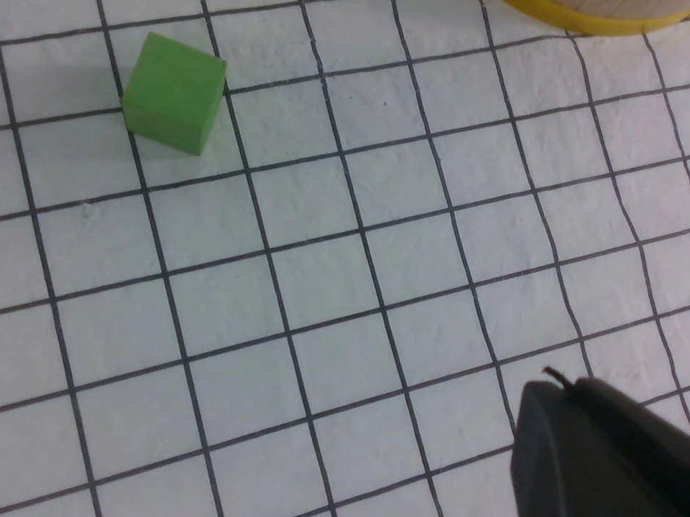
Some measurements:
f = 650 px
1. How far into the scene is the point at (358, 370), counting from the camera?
12.2 inches.
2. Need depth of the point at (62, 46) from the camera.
11.9 inches.
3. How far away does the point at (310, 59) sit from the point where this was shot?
13.2 inches.
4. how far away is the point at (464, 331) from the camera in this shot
12.9 inches.
